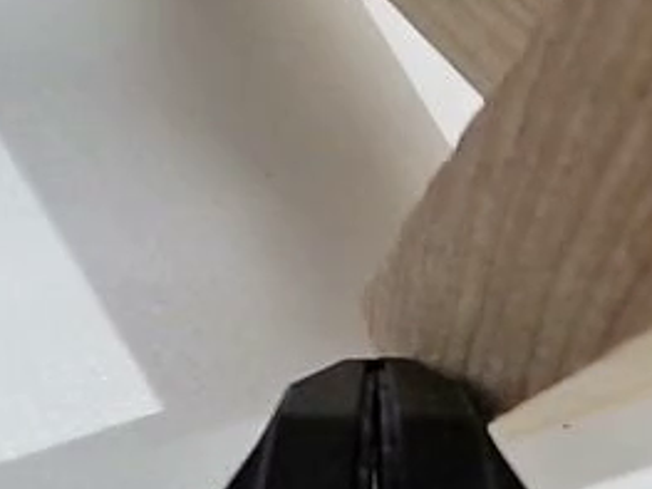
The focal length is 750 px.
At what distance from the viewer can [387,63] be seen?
0.573 feet

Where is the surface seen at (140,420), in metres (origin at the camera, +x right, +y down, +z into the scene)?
(-0.029, 0.027, 0.116)

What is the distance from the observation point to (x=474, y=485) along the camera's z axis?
6.6 cm

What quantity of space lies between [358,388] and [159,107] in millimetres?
84

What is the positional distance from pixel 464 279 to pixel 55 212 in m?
0.077

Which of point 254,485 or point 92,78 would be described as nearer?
point 254,485

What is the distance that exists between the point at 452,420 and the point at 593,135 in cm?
3.1

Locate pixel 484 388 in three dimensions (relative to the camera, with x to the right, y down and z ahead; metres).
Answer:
(0.019, 0.017, 0.085)

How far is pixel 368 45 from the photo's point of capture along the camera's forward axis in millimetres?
175

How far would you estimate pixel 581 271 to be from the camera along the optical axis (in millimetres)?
66

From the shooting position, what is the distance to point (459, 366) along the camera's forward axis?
8.9 centimetres

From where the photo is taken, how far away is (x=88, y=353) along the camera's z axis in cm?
12.0

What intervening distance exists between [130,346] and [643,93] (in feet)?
0.294

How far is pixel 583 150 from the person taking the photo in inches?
2.50

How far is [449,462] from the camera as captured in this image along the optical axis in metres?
0.069

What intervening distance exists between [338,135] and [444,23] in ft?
0.175

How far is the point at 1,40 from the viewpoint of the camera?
5.73 inches

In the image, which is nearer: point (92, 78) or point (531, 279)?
point (531, 279)

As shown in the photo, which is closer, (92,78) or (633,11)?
(633,11)

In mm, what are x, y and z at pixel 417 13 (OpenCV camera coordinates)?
(13, -32, 114)

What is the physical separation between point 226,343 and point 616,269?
0.257 ft
